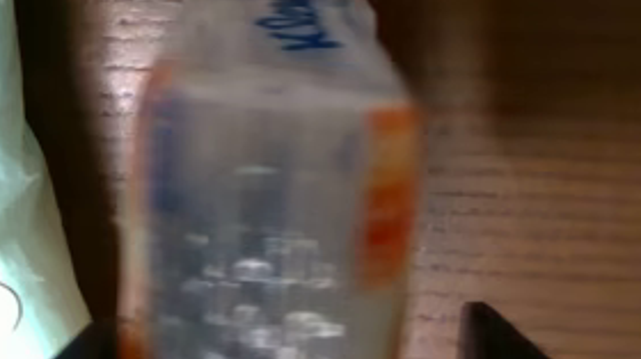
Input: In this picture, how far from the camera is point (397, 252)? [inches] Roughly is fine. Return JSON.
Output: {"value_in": 3}
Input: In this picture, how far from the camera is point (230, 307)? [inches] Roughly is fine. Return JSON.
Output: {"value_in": 3}
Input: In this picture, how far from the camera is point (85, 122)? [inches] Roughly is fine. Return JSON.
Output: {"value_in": 5}
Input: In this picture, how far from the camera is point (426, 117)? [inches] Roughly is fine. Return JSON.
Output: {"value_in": 5}
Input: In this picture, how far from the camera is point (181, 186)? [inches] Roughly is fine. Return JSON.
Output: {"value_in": 3}
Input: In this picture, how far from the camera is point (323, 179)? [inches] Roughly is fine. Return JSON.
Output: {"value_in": 3}
